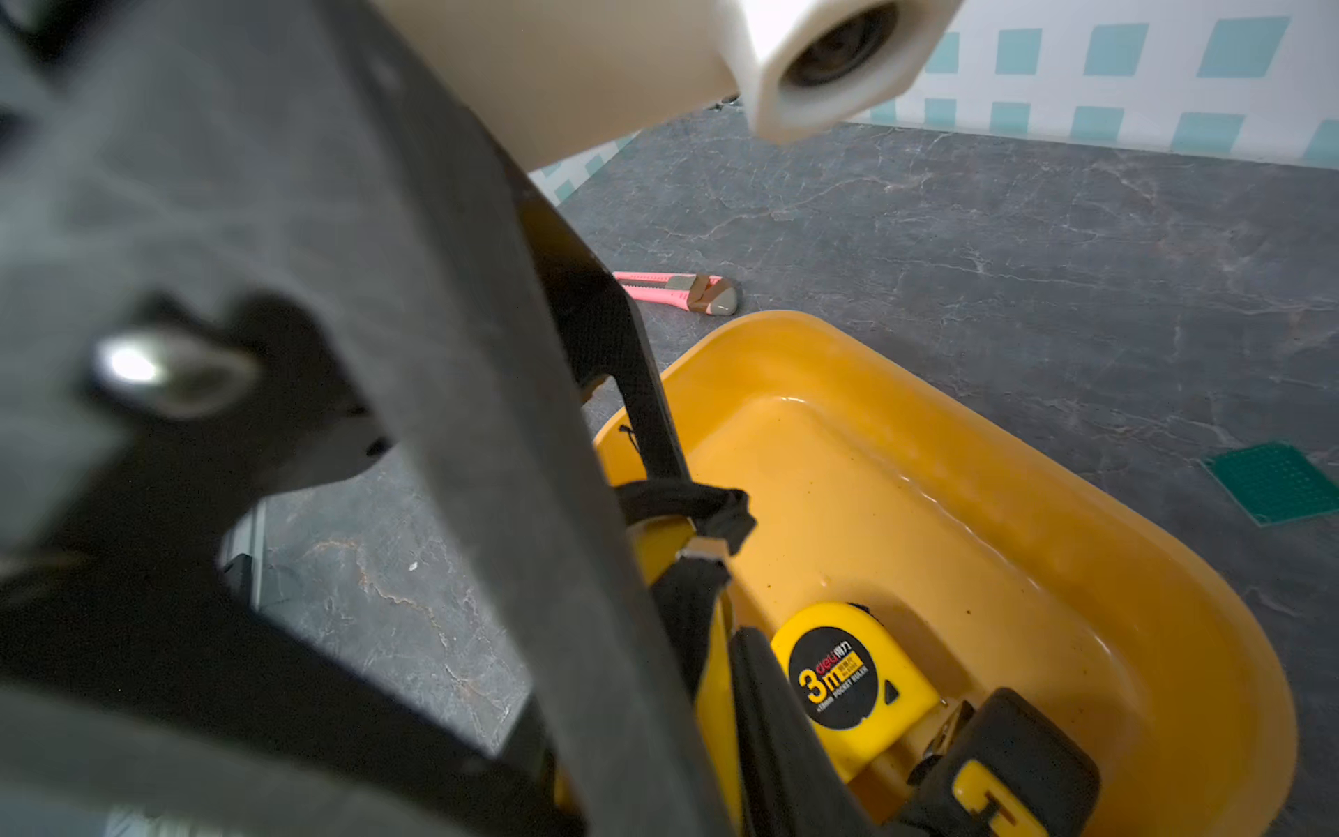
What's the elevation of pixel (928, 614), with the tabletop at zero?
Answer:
Roughly 0.0 cm
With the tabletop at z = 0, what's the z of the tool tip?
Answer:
Roughly 16.2 cm
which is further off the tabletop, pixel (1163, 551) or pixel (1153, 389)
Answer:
Pixel (1163, 551)
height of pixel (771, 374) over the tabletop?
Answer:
Roughly 2.2 cm
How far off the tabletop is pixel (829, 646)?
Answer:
Roughly 3.0 cm
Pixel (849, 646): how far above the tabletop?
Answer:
Roughly 2.9 cm
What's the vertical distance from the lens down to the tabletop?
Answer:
Roughly 25.9 cm
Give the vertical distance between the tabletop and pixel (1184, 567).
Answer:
Roughly 6.4 cm
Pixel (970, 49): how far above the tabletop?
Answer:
Roughly 3.7 cm
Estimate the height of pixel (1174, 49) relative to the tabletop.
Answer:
Roughly 3.5 cm
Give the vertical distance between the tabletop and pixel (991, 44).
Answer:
Roughly 4.1 cm
